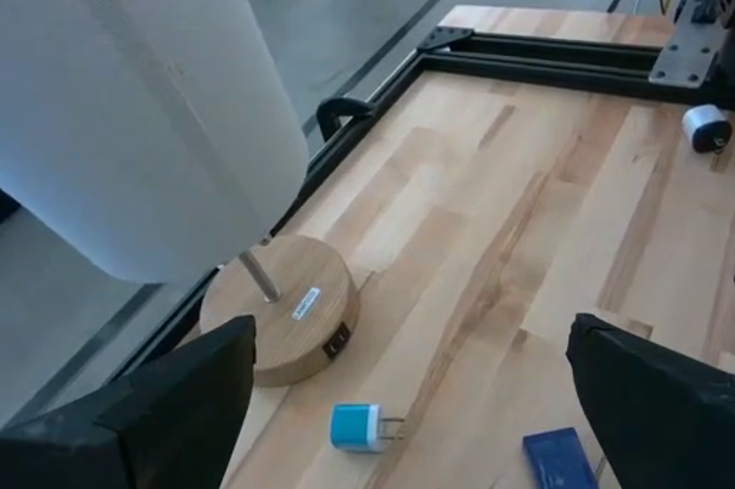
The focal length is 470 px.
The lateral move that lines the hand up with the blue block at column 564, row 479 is 11 cm to the right.
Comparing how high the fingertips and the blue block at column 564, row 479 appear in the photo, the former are higher.
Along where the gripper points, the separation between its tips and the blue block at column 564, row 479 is 13 cm.
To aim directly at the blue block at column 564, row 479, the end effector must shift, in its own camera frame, down.
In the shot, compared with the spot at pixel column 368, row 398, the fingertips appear higher.
